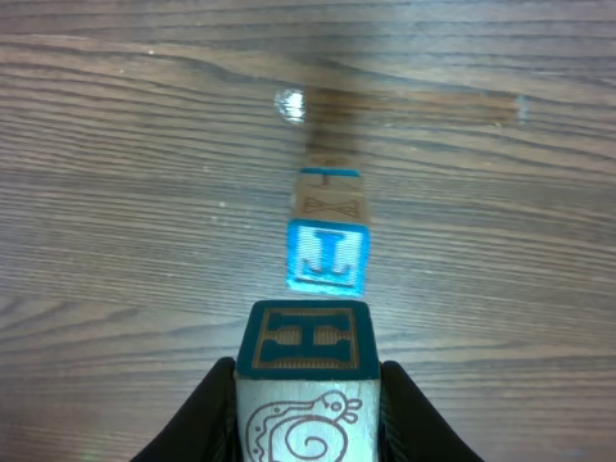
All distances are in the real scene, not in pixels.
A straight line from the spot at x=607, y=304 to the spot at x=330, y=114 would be 8.2 inches long.
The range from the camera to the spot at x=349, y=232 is 5.8 inches.
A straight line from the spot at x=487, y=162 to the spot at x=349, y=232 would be 4.6 inches long.
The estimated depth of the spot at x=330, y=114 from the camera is 8.6 inches.
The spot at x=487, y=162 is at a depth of 8.7 inches.
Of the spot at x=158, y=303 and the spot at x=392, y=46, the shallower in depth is the spot at x=392, y=46.
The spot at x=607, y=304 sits 9.9 inches from the camera.
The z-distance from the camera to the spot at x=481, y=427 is 11.8 inches.
